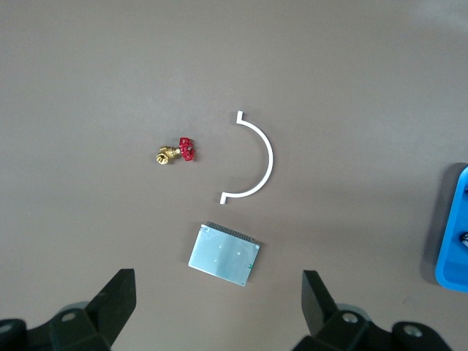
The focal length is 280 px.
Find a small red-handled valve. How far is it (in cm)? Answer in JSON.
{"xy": [186, 150], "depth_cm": 57.3}
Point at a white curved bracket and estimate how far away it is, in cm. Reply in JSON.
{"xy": [224, 195], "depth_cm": 59.7}
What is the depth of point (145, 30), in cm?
59.3
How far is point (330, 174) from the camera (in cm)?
59.7
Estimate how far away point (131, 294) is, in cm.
14.7
